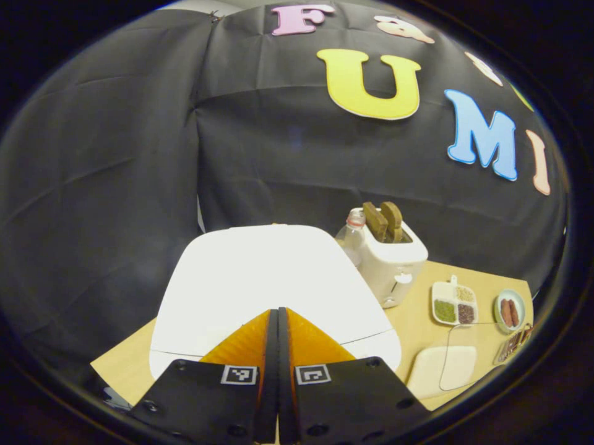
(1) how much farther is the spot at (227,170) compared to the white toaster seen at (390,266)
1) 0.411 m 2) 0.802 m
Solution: 1) 0.411 m
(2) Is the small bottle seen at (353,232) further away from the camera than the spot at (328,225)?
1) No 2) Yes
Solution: 1) No
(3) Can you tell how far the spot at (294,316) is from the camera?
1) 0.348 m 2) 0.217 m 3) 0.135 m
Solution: 3) 0.135 m
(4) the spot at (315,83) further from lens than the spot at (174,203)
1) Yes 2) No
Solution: 2) No
